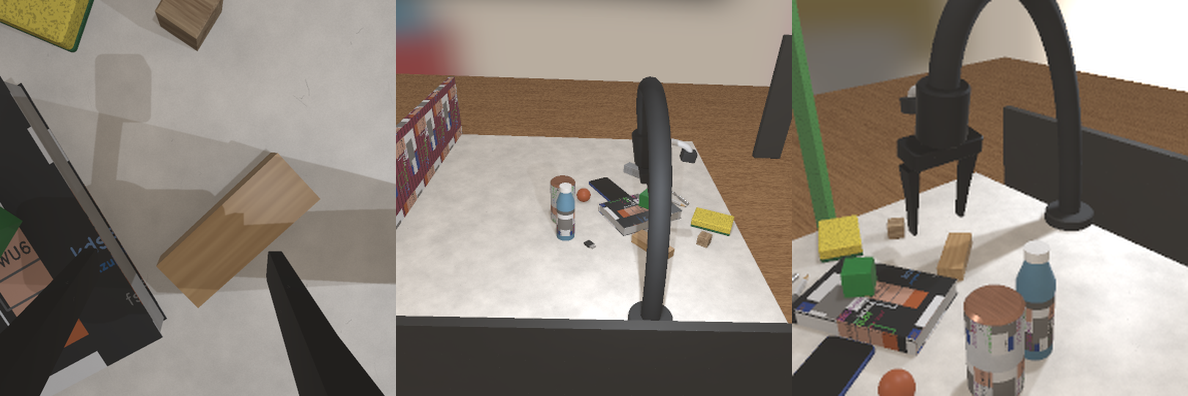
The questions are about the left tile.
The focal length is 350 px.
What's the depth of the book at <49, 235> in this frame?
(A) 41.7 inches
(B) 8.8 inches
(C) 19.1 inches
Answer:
(B)
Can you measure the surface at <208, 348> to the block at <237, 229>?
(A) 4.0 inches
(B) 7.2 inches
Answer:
(A)
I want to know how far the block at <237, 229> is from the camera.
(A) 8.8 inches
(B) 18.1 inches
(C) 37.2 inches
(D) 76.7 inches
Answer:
(A)
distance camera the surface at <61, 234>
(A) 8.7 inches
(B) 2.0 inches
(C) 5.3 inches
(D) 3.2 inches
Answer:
(A)
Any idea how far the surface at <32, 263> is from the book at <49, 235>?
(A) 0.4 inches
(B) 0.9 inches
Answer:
(B)
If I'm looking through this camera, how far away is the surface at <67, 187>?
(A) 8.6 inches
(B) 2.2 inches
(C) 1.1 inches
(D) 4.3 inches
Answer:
(A)
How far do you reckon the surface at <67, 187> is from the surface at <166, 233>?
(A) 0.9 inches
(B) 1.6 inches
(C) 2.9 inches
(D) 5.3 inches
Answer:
(C)
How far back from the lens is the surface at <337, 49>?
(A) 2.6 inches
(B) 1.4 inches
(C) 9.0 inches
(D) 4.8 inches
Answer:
(C)
